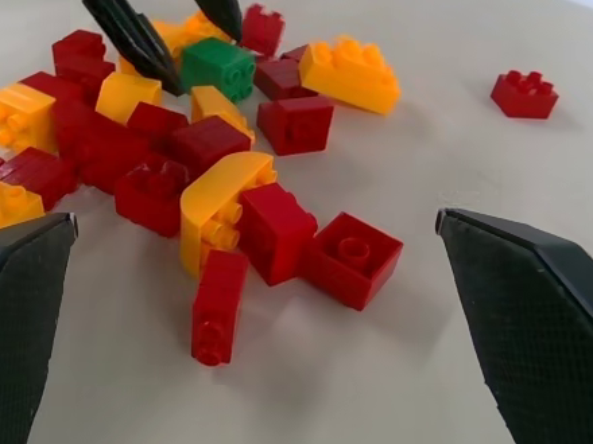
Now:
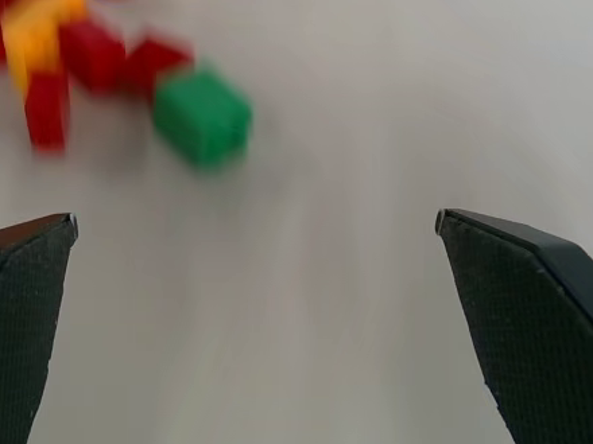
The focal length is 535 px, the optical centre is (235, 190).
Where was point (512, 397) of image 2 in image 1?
on the gripper
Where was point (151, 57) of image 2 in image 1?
[345, 247]
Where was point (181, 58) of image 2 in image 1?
[382, 252]
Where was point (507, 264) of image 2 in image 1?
on the gripper
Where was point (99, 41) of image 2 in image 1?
[286, 224]
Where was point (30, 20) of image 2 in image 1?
[211, 192]
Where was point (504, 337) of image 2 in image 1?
on the gripper
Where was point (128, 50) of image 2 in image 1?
[318, 235]
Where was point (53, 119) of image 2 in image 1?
[222, 326]
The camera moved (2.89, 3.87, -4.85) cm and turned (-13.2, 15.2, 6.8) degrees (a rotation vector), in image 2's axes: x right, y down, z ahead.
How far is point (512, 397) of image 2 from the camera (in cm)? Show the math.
In image 1: it moves with the camera, so can't triangulate
Depth by eye: about 7.8 cm
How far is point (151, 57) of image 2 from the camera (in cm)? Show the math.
In image 1: (345, 247)
Lens distortion: small
Corrected for the turn = (345, 247) rotated by (13.2, -15.2, -6.8) degrees = (200, 118)
Disparity in y = 118 - 57 = 61 px
Pixels from centre = 118 - 190 = -72 px
Depth = (focal length * move down - pixels from centre * move ahead) / disparity = (535 * 3.87 - (-72) * (-4.85)) / 61 = (2070.45 - 349.2) / 61 = 1721.25 / 61 = 28.2 cm
